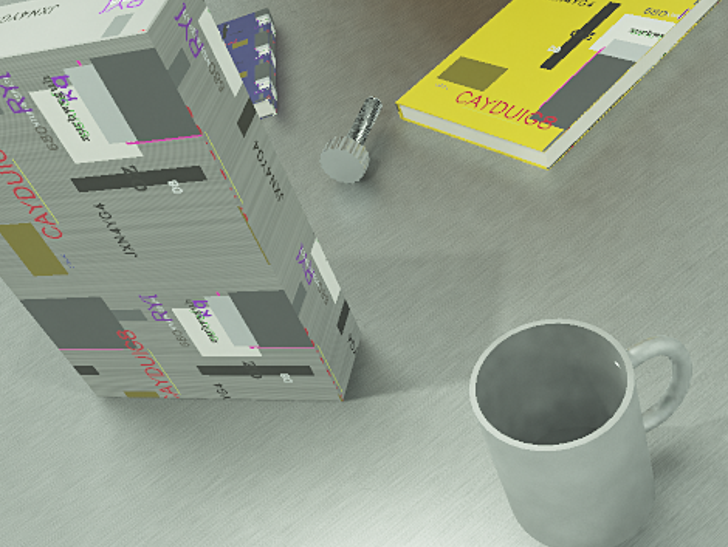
Depth of the point at (615,403) from the viewer? A rough figure will do. Around 50 cm
In the actual world, the mug at (566,403) is how far from the bolt at (350,151)? A rough figure will do. Around 30 cm
The point at (339,172) vs the point at (697,516): how much deeper into the scene is the first? A rough figure will do. Around 27 cm
how much deeper in the frame is the book at (558,58) than the mug at (566,403)
A rough figure will do. Around 24 cm
Please identify which of the bolt at (350,151) and the point at (14,13) is nearest the camera. The point at (14,13)
distance from camera to the box at (121,189)? A rough figure will do. Around 50 cm
